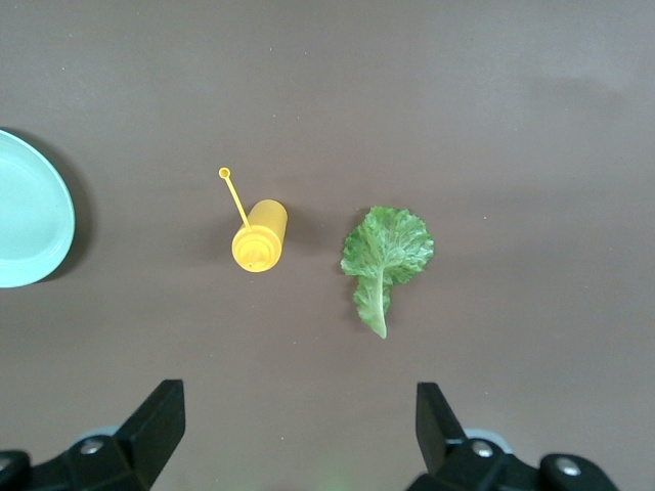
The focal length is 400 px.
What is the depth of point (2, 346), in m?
0.544
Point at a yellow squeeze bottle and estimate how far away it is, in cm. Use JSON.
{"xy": [258, 240], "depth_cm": 36.6}
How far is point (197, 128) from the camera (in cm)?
47.6
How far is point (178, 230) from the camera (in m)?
0.511
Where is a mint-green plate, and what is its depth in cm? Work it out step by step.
Position in the image: (37, 214)
Edge pixels: (37, 151), (37, 280)
Size in the image = 280 - 151 = 129 px
True size ≈ 16.0 cm
Distance = focal length × true size / size in the image = 400 × 16.0 / 129 = 49.6 cm
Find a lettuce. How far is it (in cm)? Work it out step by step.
Position in the image: (390, 248)
Edge pixels: (356, 304), (409, 212)
Size in the image = √((409 - 356)² + (304 - 212)²) = 106 px
True size ≈ 14.1 cm
Distance = focal length × true size / size in the image = 400 × 14.1 / 106 = 53.2 cm
